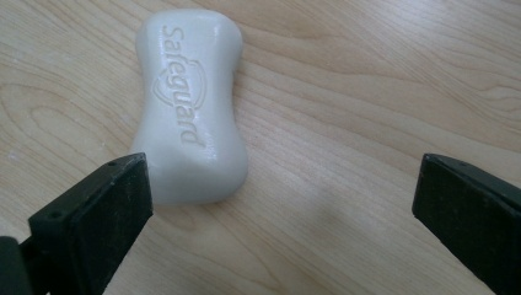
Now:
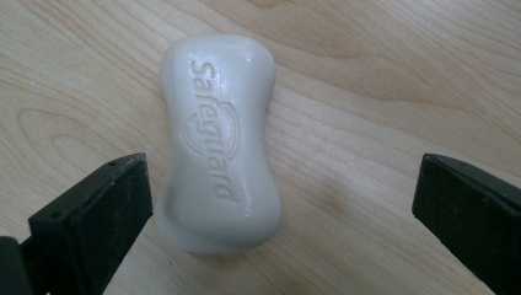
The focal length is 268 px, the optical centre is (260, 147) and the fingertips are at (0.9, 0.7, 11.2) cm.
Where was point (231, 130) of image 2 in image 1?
[198, 83]
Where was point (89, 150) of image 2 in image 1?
[66, 120]
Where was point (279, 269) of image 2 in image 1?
[250, 230]
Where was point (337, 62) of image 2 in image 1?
[301, 41]
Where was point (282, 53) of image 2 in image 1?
[250, 34]
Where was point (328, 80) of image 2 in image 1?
[294, 57]
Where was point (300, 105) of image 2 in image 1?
[268, 78]
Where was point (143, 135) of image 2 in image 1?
[119, 106]
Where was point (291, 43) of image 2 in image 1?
[259, 26]
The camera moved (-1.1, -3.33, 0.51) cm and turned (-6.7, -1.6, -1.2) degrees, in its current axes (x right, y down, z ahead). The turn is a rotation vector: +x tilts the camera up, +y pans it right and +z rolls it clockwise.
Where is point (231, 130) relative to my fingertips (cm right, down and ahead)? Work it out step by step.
In image 1: (198, 83)
Lens distortion: small
Corrected for the turn = (198, 83) rotated by (6.7, 1.6, 1.2) degrees = (205, 48)
Parallax in y = 48 − 130 = -82 px
Pixels from centre = 48 − 147 = -99 px
Depth = (focal length × move down − pixels from centre × move ahead) / parallax = (268 × (-3.33) − (-99) × 0.51) / (-82) = (-892.44 − (-50.49)) / (-82) = -841.95 / (-82) = 10.3 cm
Right of the camera = (x − centre x) × depth / focal length = (231 − 260) × 10.3 / 268 = -1.1 cm
Down from the camera = (y − centre y) × depth / focal length = (130 − 147) × 10.3 / 268 = -0.7 cm
From the fingertips = (right, down, depth) − fingertips = (-1.1, -0.7, 10.3) − (0.9, 0.7, 11.2) = (-2.0, -1.4, -0.9) cm
Between the fingers? maybe
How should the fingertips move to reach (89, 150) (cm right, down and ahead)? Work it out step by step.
In image 1: (66, 120)
Lens distortion: small
Corrected for the turn = (66, 120) rotated by (6.7, 1.6, 1.2) degrees = (74, 85)
Parallax in y = 85 − 150 = -65 px
Pixels from centre = 85 − 147 = -62 px
Depth = (focal length × move down − pixels from centre × move ahead) / parallax = (268 × (-3.33) − (-62) × 0.51) / (-65) = (-892.44 − (-31.62)) / (-65) = -860.82 / (-65) = 13.2 cm
Right of the camera = (x − centre x) × depth / focal length = (89 − 260) × 13.2 / 268 = -8.4 cm
Down from the camera = (y − centre y) × depth / focal length = (150 − 147) × 13.2 / 268 = 0.1 cm
From the fingertips = (right, down, depth) − fingertips = (-8.4, 0.1, 13.2) − (0.9, 0.7, 11.2) = (-9.3, -0.6, 2.0) cm
Between the fingers? no
